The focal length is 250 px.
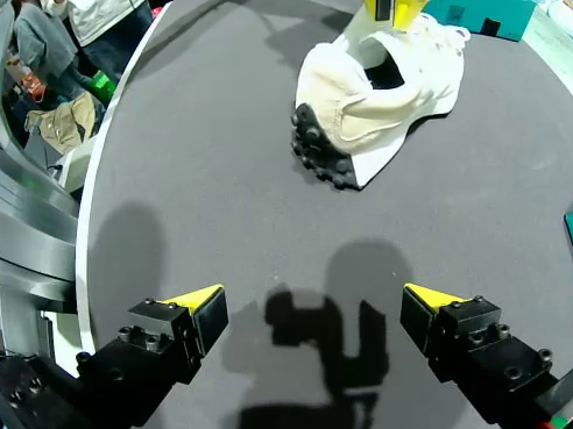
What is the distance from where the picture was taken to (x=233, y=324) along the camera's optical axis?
19.6cm

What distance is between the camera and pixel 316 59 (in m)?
0.169

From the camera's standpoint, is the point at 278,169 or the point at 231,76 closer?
the point at 278,169

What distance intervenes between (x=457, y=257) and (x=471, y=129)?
16.1 centimetres

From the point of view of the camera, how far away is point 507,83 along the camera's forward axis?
9.32 inches

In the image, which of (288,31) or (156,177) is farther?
(288,31)

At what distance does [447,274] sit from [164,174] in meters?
0.312

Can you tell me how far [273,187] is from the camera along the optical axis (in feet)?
0.764

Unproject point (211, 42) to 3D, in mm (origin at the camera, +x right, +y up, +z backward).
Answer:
(-148, 311, -358)

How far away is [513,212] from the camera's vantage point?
18.0 cm

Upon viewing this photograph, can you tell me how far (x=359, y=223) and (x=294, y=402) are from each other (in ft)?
0.556

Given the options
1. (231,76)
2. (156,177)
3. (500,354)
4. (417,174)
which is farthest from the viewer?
(231,76)

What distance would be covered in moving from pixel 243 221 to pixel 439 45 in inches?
11.06

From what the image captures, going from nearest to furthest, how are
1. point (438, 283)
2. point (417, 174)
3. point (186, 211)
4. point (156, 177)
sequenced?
point (438, 283) < point (417, 174) < point (186, 211) < point (156, 177)

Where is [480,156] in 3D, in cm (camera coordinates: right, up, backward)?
(21.5, 6.3, -20.7)

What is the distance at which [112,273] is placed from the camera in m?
0.233

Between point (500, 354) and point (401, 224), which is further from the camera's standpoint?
point (401, 224)

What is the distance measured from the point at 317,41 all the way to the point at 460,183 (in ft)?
0.955

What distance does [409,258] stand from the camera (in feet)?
0.623

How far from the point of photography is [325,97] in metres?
0.179

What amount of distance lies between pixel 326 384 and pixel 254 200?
0.581 ft

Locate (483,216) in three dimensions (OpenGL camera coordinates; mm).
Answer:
(193, -5, -187)

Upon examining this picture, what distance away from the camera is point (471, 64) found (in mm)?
258
